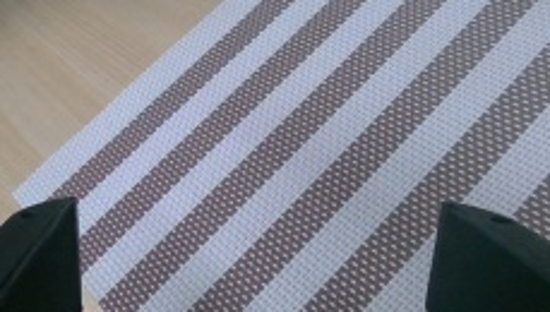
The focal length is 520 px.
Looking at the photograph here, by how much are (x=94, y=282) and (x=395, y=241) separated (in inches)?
3.40

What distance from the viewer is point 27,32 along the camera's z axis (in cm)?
22.6

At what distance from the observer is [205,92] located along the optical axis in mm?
182

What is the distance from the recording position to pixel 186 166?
166mm

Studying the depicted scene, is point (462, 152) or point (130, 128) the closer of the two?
point (462, 152)

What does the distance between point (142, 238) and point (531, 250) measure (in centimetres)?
10.7

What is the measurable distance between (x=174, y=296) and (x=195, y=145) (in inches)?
2.02

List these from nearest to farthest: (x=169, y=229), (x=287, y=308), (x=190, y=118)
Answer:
1. (x=287, y=308)
2. (x=169, y=229)
3. (x=190, y=118)

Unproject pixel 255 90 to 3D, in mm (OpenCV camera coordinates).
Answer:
(-7, -22, 177)

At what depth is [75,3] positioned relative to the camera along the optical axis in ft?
0.752

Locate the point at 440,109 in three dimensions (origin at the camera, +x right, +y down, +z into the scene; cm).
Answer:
(4.6, -1.3, 15.8)

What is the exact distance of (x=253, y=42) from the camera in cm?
19.0

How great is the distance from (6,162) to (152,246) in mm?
76

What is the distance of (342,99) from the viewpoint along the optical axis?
0.550 ft

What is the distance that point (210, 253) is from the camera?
14.7 cm

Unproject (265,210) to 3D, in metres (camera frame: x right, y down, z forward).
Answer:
(-0.003, 0.016, 0.152)

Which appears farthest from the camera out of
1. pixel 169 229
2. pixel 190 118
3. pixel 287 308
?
pixel 190 118

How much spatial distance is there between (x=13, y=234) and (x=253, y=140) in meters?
0.096

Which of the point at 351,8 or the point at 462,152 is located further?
the point at 351,8

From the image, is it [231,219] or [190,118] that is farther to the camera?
[190,118]

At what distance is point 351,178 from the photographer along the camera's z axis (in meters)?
0.151

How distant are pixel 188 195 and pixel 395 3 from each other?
95 millimetres

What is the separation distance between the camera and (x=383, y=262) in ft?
0.446
